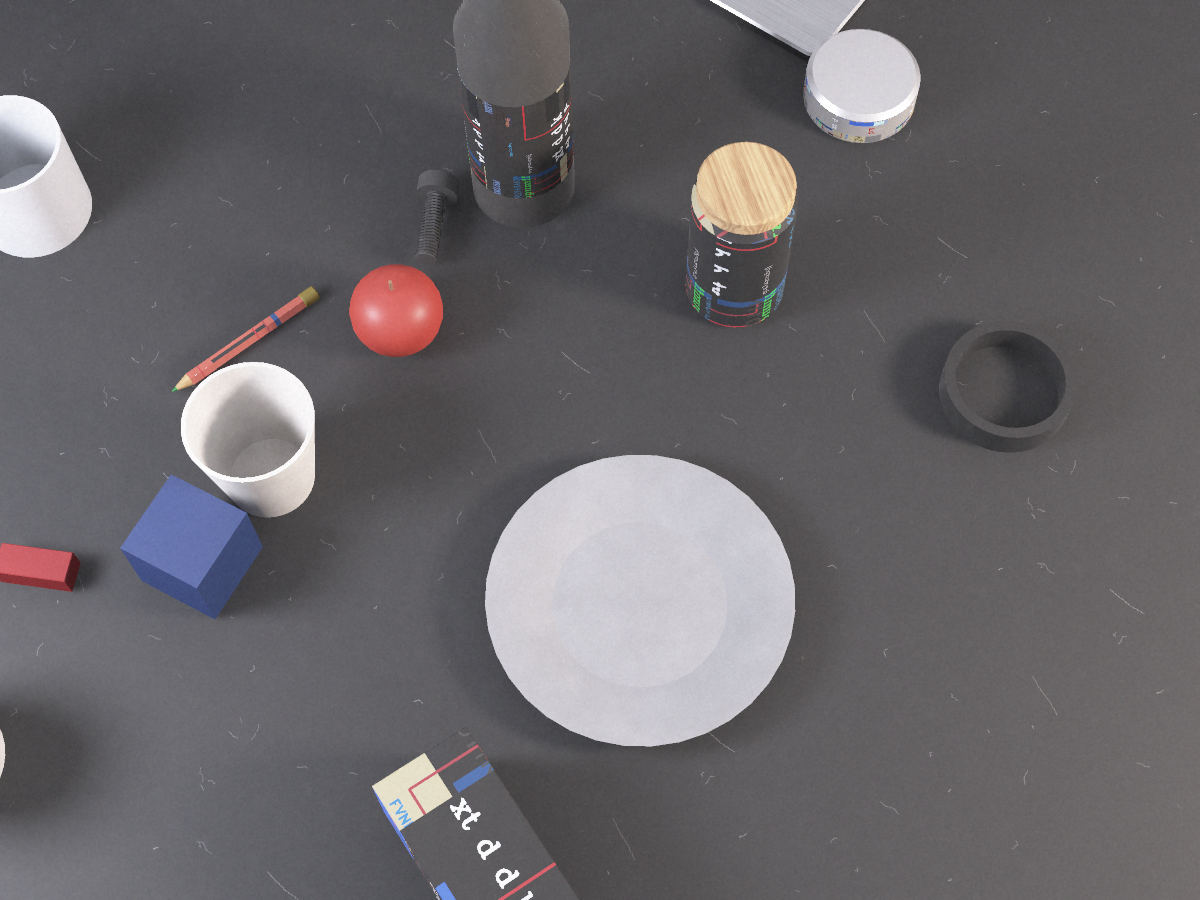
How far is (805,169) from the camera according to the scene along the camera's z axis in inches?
53.65

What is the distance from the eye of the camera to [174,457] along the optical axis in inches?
49.84

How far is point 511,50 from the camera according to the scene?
1163 millimetres

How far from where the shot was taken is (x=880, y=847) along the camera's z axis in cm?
114.8

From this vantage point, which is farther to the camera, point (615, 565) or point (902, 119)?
point (902, 119)

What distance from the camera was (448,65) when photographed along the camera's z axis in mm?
1406

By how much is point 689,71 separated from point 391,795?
619mm

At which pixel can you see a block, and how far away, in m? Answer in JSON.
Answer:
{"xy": [38, 567], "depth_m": 1.211}

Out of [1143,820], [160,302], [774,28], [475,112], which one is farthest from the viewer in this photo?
[774,28]

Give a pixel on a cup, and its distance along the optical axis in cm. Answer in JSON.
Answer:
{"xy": [253, 436], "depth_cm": 126.0}

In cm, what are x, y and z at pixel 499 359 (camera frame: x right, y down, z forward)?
(-7.2, -6.4, 129.7)

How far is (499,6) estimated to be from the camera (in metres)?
1.143

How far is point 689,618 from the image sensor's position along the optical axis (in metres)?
1.209

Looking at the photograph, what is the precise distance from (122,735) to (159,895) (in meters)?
0.109

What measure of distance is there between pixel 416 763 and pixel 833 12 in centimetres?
67.9

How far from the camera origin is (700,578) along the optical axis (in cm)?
122.1

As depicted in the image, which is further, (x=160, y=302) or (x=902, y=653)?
(x=160, y=302)

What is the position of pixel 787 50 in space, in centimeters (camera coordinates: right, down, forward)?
(14.5, -30.8, 140.6)

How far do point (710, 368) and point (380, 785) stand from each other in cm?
38.9
